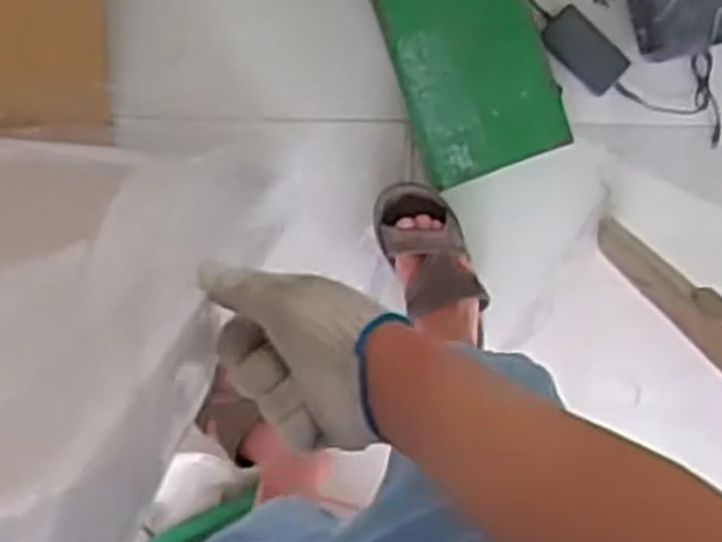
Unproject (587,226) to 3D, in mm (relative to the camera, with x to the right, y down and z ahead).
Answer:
(312, -61, 1317)

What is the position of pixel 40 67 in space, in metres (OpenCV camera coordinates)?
(-0.404, -0.258, 1.250)

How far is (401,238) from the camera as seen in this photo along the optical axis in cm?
122.4

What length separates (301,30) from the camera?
1.257m

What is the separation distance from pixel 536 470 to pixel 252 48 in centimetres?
95.8

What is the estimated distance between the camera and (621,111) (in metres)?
1.280

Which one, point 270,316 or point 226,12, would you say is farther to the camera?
point 226,12

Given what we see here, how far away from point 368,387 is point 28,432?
0.616 ft

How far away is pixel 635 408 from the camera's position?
1.358 m

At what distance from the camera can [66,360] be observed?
1.260 feet

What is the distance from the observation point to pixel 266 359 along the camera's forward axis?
54.3 centimetres

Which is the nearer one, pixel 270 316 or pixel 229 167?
pixel 270 316

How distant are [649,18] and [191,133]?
0.617 meters

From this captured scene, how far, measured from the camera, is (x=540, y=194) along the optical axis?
1.311m

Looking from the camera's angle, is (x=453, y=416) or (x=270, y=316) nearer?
(x=453, y=416)

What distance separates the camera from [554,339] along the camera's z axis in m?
1.431

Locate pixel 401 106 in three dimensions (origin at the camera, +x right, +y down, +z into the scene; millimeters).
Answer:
(54, -214, 1258)

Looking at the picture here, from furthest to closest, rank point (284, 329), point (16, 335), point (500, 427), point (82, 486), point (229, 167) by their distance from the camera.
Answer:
point (229, 167), point (284, 329), point (500, 427), point (16, 335), point (82, 486)

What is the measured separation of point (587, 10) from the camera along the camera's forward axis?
1.281 meters

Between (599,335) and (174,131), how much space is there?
65.3 centimetres

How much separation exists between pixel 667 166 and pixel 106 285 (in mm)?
1093

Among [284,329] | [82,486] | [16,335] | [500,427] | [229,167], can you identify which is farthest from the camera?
[229,167]

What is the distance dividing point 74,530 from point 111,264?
0.723 feet
